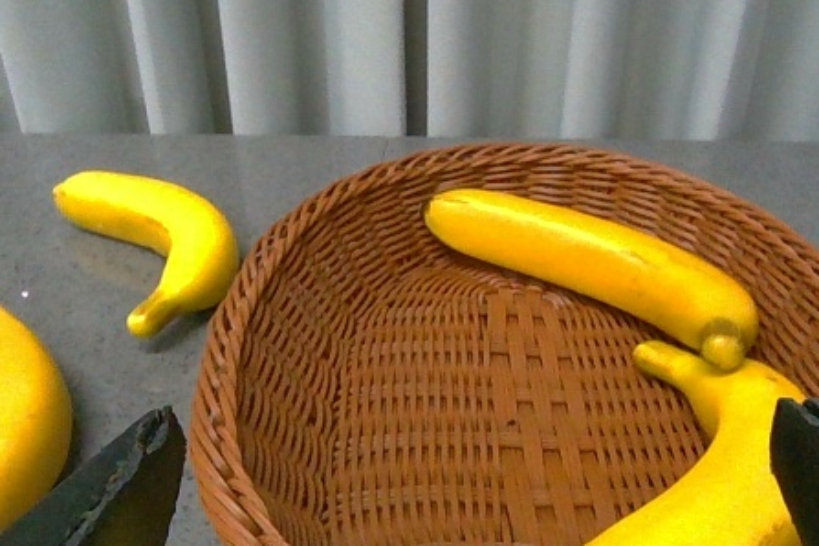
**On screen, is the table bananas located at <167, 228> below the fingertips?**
No.

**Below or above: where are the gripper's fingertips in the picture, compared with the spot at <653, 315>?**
Below.

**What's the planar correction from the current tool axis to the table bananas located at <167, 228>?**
Left 13.9 centimetres; down 12.4 centimetres.

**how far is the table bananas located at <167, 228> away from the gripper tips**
34.6 centimetres.

